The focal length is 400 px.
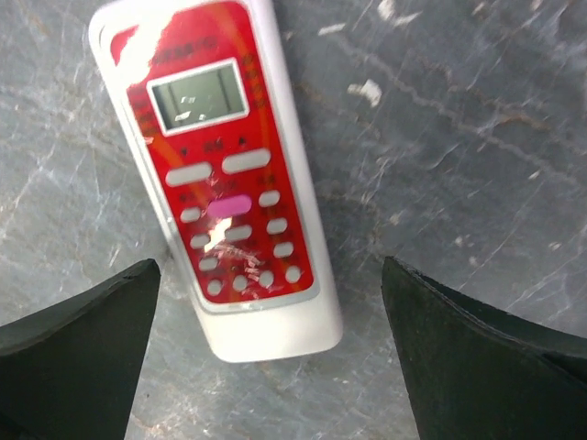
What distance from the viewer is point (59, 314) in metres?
0.088

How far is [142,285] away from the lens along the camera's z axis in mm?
128

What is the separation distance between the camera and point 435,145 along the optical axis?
0.136 meters

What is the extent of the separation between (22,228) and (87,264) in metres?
0.029

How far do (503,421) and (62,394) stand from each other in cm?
8.6

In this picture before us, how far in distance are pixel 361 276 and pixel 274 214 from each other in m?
0.050

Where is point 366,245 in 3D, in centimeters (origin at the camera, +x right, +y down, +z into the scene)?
(2.7, 1.0, 15.2)

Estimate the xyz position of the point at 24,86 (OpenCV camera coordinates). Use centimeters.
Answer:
(-9.3, -4.6, 13.0)

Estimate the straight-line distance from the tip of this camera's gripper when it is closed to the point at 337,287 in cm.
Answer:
3.0

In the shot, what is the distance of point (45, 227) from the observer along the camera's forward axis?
153 millimetres

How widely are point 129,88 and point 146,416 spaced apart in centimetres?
16.3

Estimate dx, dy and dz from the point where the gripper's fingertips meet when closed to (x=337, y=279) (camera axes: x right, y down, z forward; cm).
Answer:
(2.7, 0.6, 0.9)

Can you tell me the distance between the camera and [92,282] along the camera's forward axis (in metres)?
0.163

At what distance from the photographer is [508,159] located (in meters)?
0.137

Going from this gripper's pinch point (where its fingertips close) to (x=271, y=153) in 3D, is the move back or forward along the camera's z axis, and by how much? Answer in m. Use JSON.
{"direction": "back", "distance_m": 0.028}

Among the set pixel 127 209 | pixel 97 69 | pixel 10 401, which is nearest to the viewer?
pixel 10 401

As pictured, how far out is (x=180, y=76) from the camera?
0.112 meters

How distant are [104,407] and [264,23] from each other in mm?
110

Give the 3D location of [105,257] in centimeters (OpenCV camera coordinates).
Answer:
(-7.7, 1.5, 15.8)

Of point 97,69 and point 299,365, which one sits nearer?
point 97,69

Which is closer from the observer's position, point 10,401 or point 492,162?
point 10,401

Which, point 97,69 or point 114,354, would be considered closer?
point 114,354

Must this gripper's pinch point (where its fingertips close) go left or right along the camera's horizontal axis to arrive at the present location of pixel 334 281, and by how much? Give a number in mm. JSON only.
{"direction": "right", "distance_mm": 26}

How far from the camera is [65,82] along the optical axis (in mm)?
129

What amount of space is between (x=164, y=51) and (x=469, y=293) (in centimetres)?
14.0

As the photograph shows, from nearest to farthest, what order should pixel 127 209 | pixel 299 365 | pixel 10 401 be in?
pixel 10 401
pixel 127 209
pixel 299 365

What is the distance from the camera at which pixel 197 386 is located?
18.6 cm
